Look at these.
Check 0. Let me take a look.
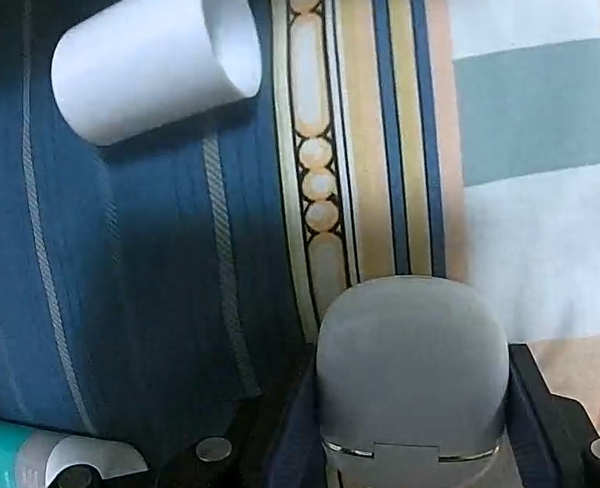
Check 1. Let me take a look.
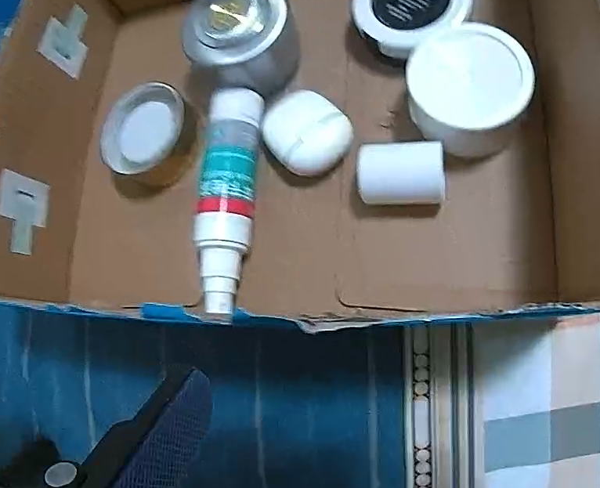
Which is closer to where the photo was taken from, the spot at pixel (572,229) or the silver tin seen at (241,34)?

The spot at pixel (572,229), I think.

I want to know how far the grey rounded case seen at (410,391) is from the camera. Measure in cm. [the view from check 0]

About 10.0 cm.

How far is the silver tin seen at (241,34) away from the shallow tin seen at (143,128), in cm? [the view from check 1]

Straight line: 8.8 cm.

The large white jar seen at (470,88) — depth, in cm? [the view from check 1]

Roughly 22.1 cm from the viewpoint.

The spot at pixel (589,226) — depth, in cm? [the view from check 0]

Maybe 10.0 cm.

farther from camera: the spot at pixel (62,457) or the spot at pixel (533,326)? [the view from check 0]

The spot at pixel (62,457), it's more distant.

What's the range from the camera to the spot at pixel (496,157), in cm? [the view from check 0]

Approximately 10.2 cm.

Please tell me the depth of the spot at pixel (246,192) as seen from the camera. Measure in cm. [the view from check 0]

The depth is 11.9 cm.

